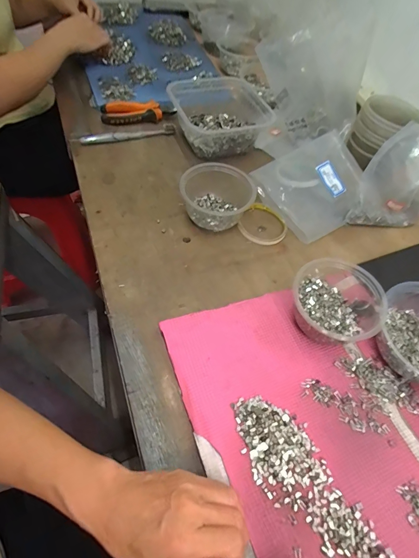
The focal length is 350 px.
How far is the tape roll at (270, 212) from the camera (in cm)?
57.6
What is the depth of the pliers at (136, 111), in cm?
70.3
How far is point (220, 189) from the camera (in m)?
0.520
